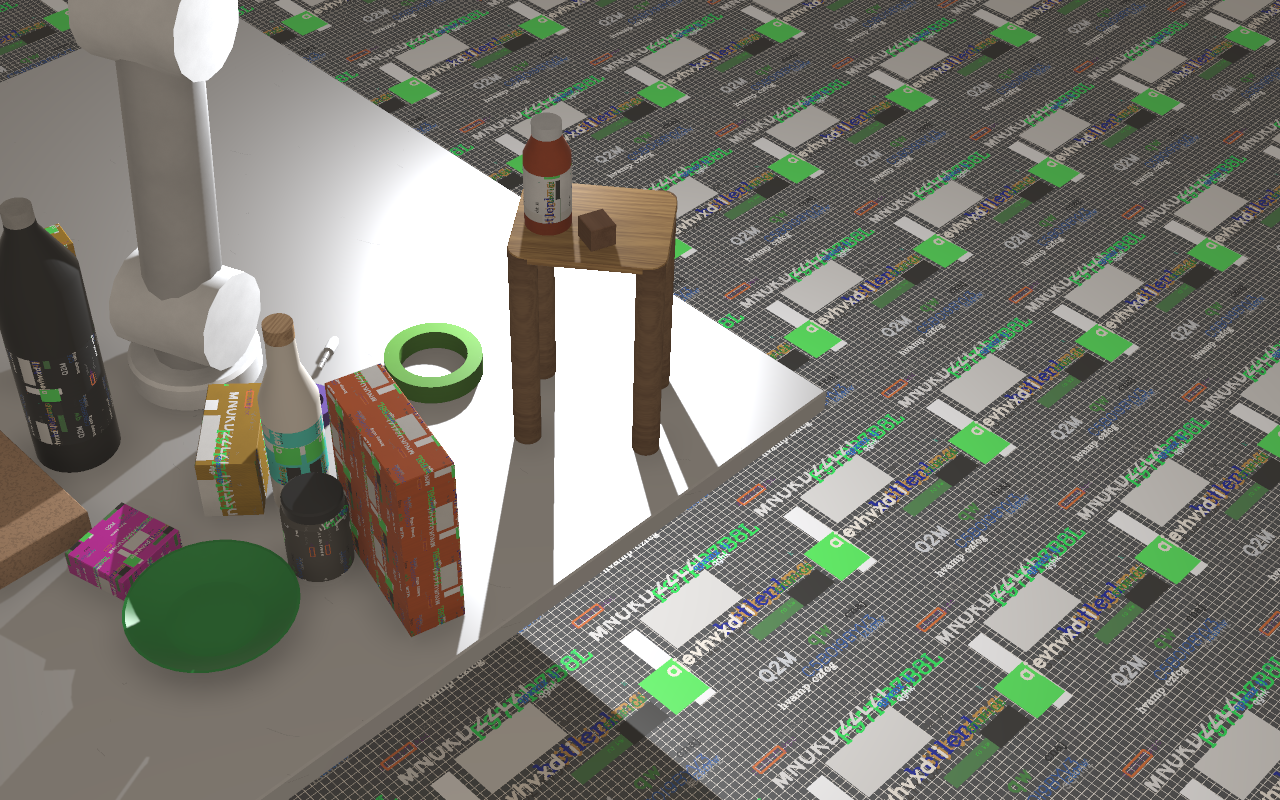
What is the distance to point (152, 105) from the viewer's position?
174.7 centimetres

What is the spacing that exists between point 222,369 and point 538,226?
0.406 metres

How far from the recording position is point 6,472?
1826 mm

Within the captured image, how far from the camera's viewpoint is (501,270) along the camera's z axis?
213.8 cm

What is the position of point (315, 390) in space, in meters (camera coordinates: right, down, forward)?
(-0.318, -0.009, 1.763)

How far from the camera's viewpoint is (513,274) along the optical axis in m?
1.767

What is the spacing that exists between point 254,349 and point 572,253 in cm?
42.5

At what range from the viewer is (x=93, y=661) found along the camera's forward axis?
1.694 meters

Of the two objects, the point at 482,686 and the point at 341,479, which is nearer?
the point at 341,479

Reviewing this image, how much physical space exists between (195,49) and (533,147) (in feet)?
1.095

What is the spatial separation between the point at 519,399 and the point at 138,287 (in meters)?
0.419

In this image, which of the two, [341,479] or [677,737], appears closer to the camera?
[341,479]

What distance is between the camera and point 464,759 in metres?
2.433

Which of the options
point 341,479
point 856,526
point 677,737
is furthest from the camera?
point 856,526

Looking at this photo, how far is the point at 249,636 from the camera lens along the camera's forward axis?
171.5 centimetres

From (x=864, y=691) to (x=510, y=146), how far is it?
1.436 m

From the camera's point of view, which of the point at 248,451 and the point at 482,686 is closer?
the point at 248,451

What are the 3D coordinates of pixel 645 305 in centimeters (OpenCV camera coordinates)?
(0.5, -9.3, 177.3)

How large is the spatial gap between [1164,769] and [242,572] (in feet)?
4.383

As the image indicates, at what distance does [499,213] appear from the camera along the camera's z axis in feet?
7.286

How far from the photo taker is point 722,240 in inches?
129.43

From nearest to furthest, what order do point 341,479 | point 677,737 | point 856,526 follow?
point 341,479 → point 677,737 → point 856,526

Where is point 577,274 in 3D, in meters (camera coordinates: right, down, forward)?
(-0.074, -0.149, 2.136)
